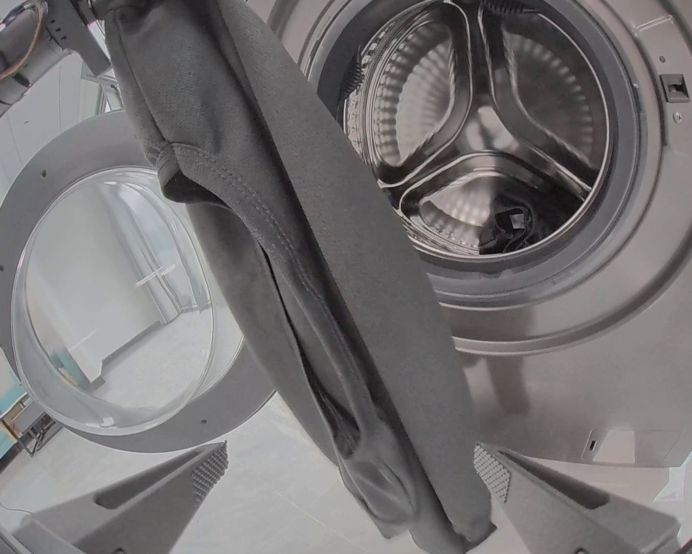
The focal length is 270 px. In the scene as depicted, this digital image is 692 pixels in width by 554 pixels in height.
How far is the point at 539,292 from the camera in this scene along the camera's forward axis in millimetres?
213

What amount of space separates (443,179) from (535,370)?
38.8 centimetres

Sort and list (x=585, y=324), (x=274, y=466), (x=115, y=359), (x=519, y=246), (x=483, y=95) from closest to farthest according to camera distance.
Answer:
1. (x=585, y=324)
2. (x=115, y=359)
3. (x=519, y=246)
4. (x=483, y=95)
5. (x=274, y=466)

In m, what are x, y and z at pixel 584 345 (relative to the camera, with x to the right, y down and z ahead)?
(0.232, 0.059, 0.198)

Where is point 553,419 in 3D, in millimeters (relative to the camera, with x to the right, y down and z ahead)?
(262, 170, 249)

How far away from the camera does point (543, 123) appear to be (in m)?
0.34

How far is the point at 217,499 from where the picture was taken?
0.44 metres

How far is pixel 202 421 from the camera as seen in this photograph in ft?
0.97

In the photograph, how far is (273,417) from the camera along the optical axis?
2.150ft

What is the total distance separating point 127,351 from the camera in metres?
0.25

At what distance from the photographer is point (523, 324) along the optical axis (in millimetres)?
235

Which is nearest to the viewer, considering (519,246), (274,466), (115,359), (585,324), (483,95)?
(585,324)

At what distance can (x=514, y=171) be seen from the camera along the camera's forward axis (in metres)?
0.41

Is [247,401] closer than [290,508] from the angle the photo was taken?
Yes

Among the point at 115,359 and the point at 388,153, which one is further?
the point at 388,153

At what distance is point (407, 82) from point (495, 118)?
18.3 centimetres

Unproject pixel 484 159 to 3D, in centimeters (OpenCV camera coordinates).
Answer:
(24.4, -21.5, 43.0)

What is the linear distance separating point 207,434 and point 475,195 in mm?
600

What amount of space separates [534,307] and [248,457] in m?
0.68

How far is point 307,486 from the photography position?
1.365 feet

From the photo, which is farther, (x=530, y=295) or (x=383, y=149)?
(x=383, y=149)

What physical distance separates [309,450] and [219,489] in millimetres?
250

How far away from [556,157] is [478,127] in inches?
5.46
